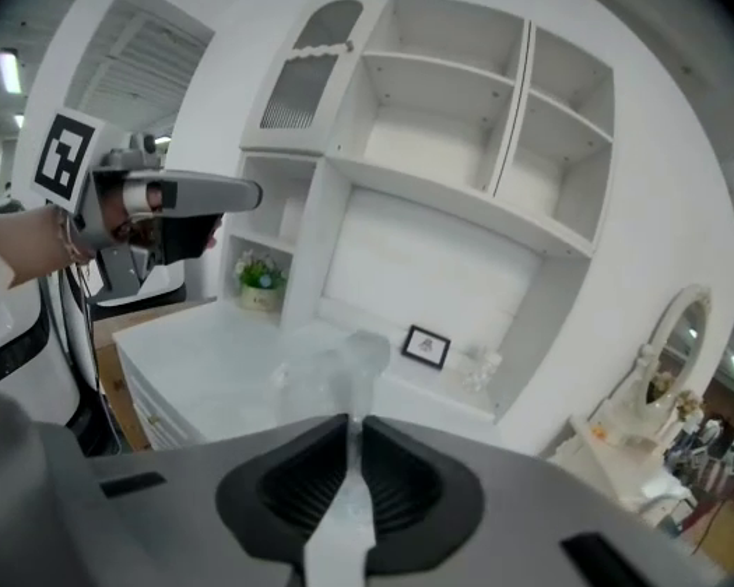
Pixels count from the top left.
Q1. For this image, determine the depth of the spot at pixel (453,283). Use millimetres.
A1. The spot at pixel (453,283) sits about 690 mm away.

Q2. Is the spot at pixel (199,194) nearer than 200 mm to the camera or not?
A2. yes

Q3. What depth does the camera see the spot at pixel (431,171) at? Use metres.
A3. Approximately 0.64 m.

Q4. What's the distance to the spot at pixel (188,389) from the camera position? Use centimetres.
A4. Its depth is about 30 cm.

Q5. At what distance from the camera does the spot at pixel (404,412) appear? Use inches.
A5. Roughly 18 in.

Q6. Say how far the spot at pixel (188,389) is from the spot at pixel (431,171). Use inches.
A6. They're about 34 in apart.

